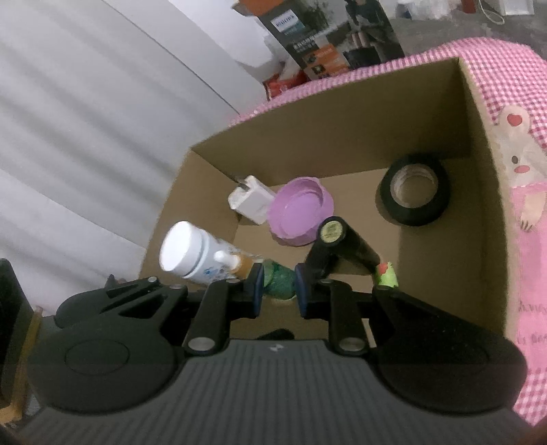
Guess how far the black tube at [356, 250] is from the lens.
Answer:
17.0 cm
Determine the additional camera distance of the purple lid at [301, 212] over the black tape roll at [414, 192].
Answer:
6.9 cm
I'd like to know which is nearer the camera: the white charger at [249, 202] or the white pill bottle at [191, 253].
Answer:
The white pill bottle
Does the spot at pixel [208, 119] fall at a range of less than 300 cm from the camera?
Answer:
Yes
